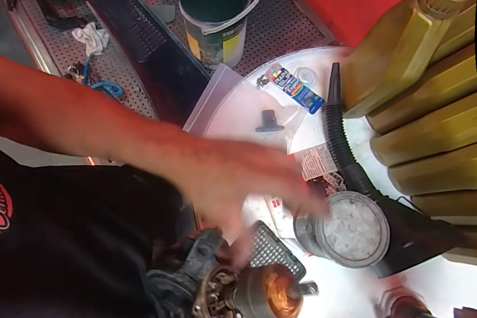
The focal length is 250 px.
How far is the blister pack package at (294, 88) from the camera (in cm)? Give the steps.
Endpoints: (269, 68), (320, 109)
True size ≈ 13.3 cm
Size in the image = √((320 - 269)² + (109 - 68)²) = 65 px
Distance from the camera = focal length · true size / size in the image = 250 · 13.3 / 65 = 51.2 cm
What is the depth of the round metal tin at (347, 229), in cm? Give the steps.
Endpoints: (293, 229), (390, 230)
True size ≈ 15.2 cm
Size in the image = √((390 - 293)² + (230 - 229)²) = 97 px
Distance from the camera = focal length · true size / size in the image = 250 · 15.2 / 97 = 39.2 cm
